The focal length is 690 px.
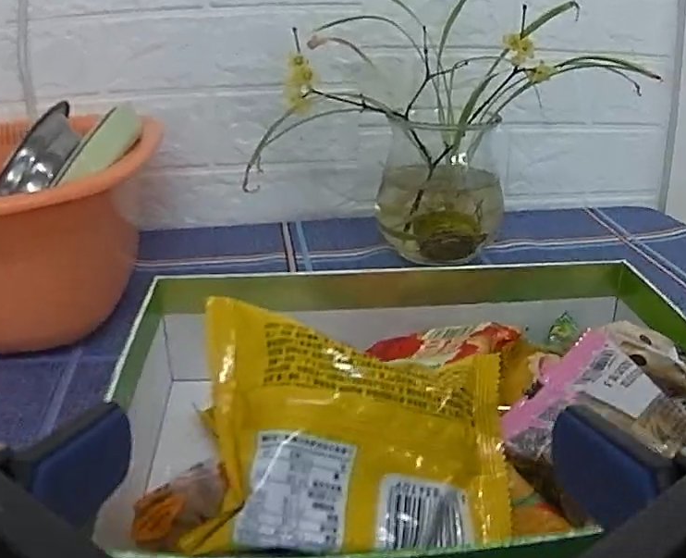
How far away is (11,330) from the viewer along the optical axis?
40.8 centimetres

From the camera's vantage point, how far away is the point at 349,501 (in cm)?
19.8

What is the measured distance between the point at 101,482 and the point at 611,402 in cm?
19.6

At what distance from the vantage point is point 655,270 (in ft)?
1.807

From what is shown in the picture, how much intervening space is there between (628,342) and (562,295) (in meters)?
0.113

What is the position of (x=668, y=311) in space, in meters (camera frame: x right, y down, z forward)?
(0.174, 0.019, 0.340)

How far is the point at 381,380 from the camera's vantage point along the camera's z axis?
0.215 meters

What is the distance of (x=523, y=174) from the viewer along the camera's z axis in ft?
2.244

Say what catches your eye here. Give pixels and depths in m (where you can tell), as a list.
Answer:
- glass vase [439, 208]
- big yellow packet [356, 435]: 0.205 m

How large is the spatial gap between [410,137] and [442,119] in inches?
1.21

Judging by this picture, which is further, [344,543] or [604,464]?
[344,543]

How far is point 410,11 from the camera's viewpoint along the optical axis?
0.603 metres

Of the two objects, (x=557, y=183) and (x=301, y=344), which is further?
(x=557, y=183)

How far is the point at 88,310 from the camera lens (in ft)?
1.420

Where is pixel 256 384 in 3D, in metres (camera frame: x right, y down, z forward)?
(-0.026, 0.032, 0.210)

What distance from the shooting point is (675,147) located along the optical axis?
2.253ft

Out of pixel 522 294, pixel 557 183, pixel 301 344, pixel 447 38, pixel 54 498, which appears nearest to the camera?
pixel 54 498

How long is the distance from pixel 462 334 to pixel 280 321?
15.4 centimetres
